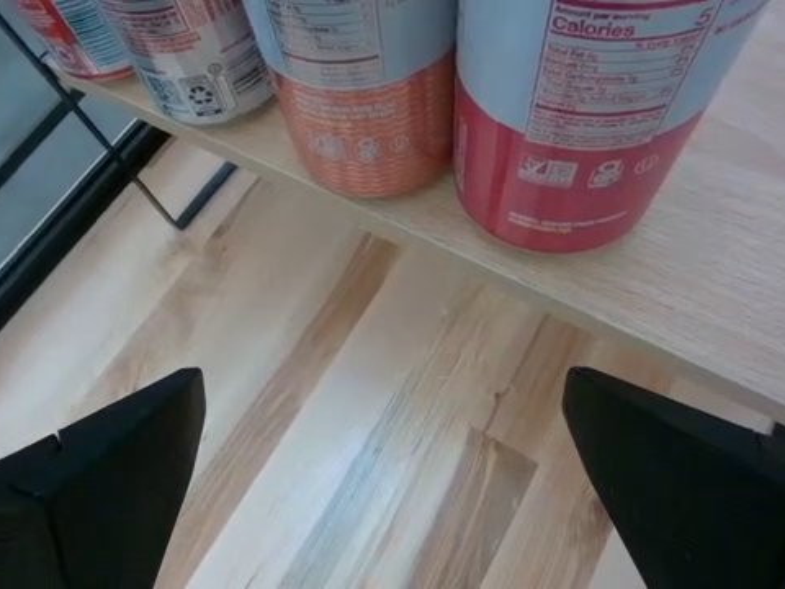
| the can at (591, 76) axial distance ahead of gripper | 27 mm |
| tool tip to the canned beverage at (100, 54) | 206 mm |
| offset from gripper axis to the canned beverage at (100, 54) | left 113 mm, then up 78 mm |
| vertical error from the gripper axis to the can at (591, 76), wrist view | up 62 mm |
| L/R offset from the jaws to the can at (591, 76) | right 45 mm |
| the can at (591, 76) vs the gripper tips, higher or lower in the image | higher |
